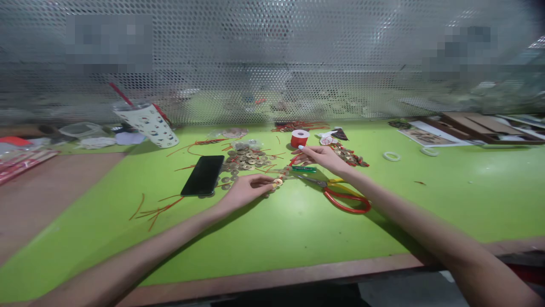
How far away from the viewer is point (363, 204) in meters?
0.32

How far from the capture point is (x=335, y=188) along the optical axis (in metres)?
0.34

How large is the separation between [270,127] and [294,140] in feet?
0.57

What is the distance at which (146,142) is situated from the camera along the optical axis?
0.48 meters

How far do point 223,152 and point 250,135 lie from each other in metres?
0.14

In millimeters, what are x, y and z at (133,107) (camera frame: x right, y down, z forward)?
(-373, -159, 353)

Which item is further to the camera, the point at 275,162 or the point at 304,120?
the point at 304,120

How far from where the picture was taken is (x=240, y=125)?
596 millimetres

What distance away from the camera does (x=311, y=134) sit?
558mm

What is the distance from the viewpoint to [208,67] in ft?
2.87

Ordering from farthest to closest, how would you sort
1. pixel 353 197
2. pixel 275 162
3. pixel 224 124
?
pixel 224 124 → pixel 275 162 → pixel 353 197

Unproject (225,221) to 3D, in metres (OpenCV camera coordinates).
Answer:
(-0.093, 0.172, 0.253)

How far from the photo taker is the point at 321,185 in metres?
0.34

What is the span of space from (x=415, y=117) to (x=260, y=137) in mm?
818

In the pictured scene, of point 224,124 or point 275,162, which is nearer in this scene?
point 275,162

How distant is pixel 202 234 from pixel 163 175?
0.25 m

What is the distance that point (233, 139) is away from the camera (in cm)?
51.2

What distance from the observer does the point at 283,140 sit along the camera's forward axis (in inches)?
20.33

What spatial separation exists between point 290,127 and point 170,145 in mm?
461

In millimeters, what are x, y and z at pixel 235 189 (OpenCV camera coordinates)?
(-79, 97, 267)

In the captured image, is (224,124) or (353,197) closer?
(353,197)

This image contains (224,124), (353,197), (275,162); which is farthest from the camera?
(224,124)

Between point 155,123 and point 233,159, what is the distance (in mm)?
261
